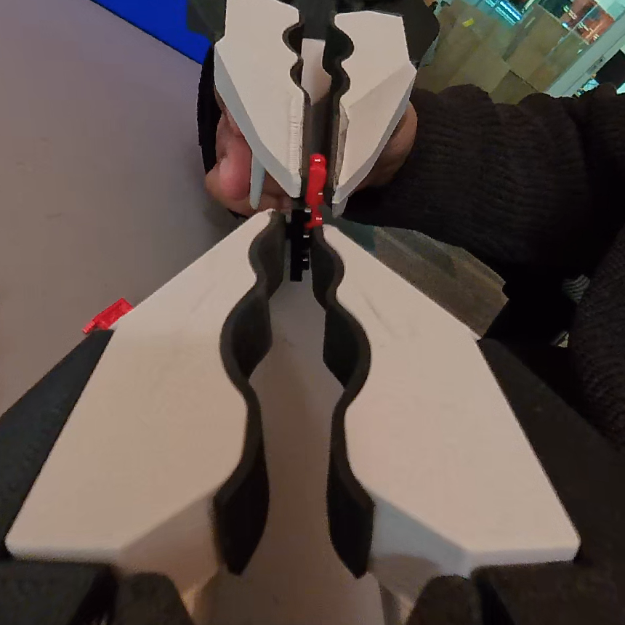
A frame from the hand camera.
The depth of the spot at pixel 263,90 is 15.6 cm.
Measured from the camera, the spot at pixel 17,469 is 7.4 cm away.
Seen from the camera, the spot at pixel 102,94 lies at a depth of 31.8 cm.
